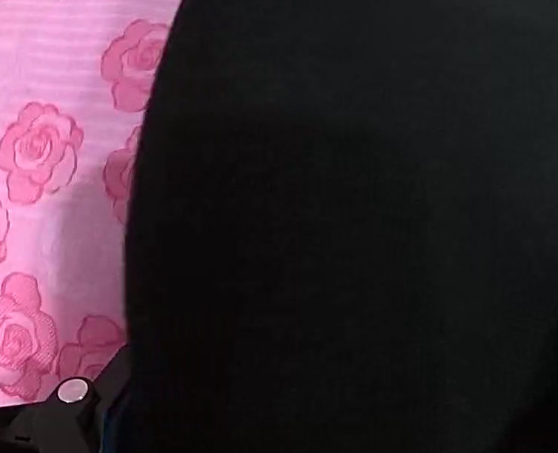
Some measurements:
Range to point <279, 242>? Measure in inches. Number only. 3.2
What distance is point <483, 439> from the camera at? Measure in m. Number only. 0.080
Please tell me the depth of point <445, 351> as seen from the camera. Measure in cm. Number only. 8.3
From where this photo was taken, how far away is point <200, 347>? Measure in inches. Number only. 3.0
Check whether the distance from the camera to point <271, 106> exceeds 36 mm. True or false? true
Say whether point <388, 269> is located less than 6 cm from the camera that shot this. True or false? false
